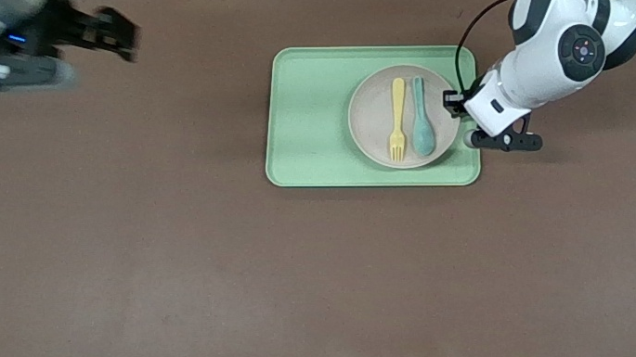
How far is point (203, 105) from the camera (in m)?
1.148
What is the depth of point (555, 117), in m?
1.125
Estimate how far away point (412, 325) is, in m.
1.002
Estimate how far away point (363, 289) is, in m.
1.024
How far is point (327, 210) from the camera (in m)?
1.075
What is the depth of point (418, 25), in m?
1.197
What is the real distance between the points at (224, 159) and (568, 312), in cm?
64.9
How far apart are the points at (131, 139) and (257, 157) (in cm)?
24.3
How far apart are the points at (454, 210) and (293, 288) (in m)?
0.303
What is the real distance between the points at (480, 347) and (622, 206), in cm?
34.4
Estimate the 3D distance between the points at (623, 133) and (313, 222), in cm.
58.2
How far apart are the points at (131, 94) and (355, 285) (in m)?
0.553
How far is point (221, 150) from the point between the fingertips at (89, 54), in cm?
40.7
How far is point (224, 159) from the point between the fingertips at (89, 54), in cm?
40.9
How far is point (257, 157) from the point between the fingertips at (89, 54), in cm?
41.1
